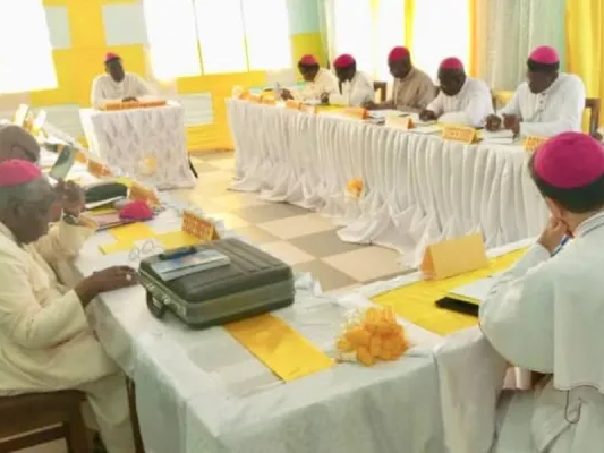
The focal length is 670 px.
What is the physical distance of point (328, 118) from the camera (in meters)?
5.03

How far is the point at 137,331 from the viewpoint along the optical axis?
168 cm

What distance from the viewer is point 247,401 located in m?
1.30

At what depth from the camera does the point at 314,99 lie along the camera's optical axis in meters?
6.53

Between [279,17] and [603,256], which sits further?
[279,17]

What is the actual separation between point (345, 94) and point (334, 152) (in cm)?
136

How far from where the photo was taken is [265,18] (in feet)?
27.9

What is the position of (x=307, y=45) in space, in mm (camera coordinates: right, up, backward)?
(75, 2384, -8813)

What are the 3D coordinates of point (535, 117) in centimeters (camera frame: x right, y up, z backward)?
(151, 71, -430)

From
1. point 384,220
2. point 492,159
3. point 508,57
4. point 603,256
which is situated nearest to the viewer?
point 603,256

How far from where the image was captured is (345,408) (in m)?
1.32

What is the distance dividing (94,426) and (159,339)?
82 centimetres

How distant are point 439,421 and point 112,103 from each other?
5519 mm

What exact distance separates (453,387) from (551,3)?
15.4ft

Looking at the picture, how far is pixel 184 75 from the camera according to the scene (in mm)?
8335

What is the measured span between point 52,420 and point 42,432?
83 mm

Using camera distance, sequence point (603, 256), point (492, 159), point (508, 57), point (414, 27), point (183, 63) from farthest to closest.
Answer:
point (183, 63) → point (414, 27) → point (508, 57) → point (492, 159) → point (603, 256)

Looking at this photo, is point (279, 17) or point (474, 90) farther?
point (279, 17)

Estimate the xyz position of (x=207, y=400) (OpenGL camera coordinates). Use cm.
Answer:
(-19, -34, -132)

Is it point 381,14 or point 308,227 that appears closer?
point 308,227

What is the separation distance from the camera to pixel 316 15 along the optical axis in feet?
28.8

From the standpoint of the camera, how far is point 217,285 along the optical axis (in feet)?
5.23

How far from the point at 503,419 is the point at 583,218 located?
49cm
